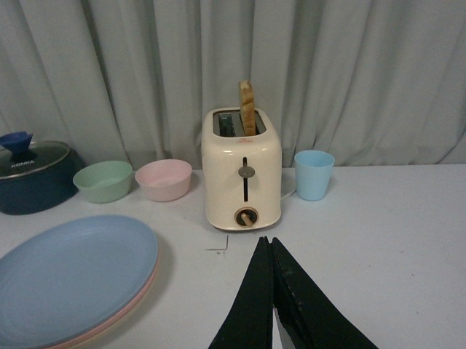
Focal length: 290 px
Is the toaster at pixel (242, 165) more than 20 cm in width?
nope
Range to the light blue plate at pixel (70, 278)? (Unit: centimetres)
roughly 41.8 cm
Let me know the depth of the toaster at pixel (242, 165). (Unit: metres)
roughly 0.434 m
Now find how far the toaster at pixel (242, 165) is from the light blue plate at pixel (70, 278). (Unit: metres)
roughly 0.300 m
